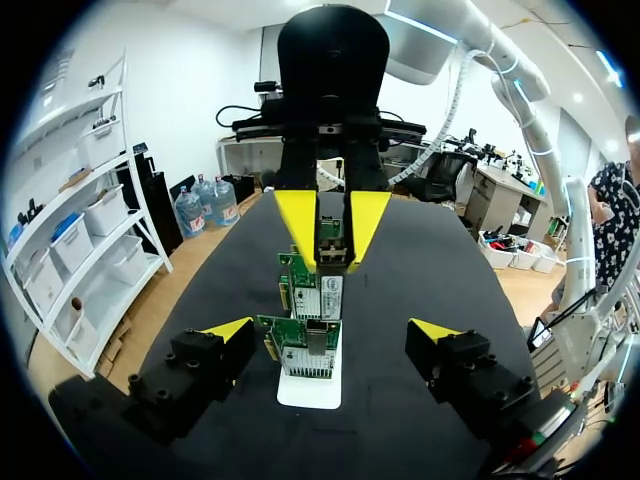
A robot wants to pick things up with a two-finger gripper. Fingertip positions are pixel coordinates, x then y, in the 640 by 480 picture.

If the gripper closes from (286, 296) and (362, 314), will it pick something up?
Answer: Yes

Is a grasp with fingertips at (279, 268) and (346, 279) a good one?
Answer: No

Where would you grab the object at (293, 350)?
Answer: [[293, 310], [298, 276]]

